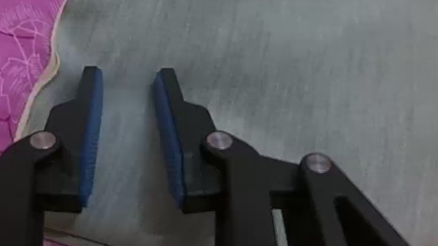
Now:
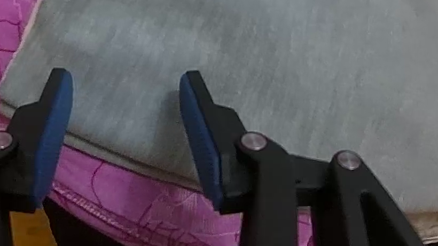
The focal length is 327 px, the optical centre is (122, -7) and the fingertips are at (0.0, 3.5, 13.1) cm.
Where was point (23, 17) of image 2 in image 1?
[12, 111]
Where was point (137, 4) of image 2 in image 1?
[142, 88]
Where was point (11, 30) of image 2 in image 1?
[0, 127]
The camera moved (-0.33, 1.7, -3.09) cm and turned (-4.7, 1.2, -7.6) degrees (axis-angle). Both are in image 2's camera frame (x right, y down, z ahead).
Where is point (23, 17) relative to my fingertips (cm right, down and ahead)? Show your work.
Match in image 1: (12, 111)
Lens distortion: too large to triangulate
Depth ≈ 14.3 cm
Right of the camera ≈ -4.5 cm
Down from the camera ≈ 1.1 cm
From the fingertips = (right, down, depth) - fingertips = (-4.5, 1.1, 14.3) - (0.0, 3.5, 13.1) = (-4.5, -2.4, 1.2) cm
Would closing now pinch that exact spot? no
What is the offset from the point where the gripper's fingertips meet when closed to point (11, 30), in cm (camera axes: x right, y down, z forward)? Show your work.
Match in image 1: (0, 127)
Lens distortion: too large to triangulate
Depth ≈ 14.0 cm
Right of the camera ≈ -5.0 cm
Down from the camera ≈ 1.6 cm
From the fingertips = (right, down, depth) - fingertips = (-5.0, 1.6, 14.0) - (0.0, 3.5, 13.1) = (-5.0, -1.9, 0.9) cm
Would closing now pinch that exact spot? maybe
